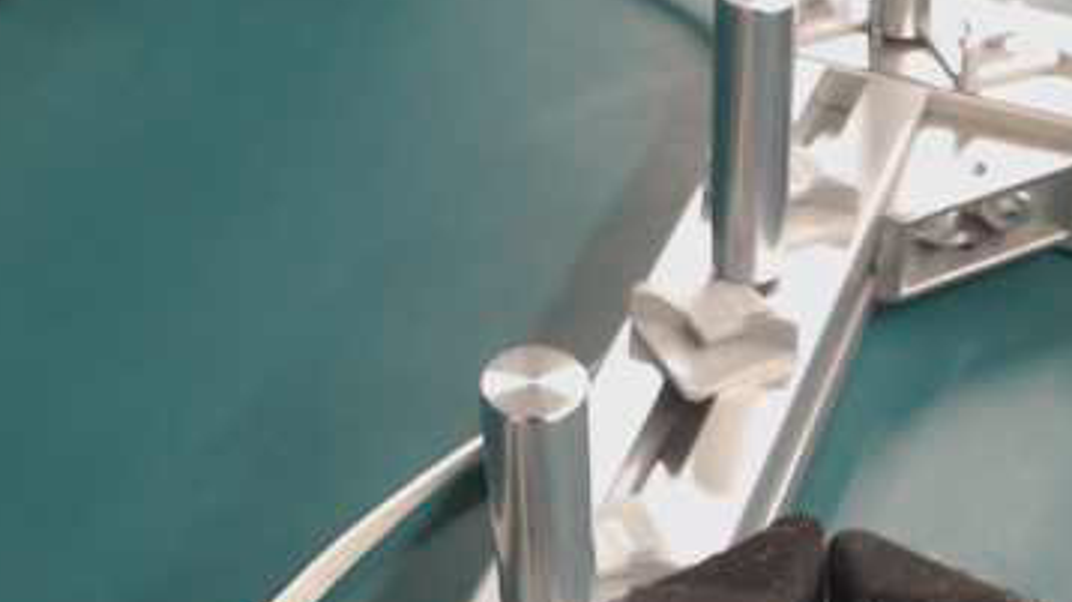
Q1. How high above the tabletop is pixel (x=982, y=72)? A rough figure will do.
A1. around 3 centimeters

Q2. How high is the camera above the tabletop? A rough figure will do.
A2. around 23 centimeters

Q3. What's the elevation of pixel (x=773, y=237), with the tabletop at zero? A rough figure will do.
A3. around 4 centimeters

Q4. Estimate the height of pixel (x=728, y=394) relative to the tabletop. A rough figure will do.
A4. around 3 centimeters

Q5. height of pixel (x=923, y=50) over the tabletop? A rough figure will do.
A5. around 3 centimeters

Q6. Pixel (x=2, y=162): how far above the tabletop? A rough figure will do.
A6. around 0 centimeters

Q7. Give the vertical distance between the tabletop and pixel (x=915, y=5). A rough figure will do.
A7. around 4 centimeters

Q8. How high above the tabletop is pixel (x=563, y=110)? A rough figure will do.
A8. around 0 centimeters

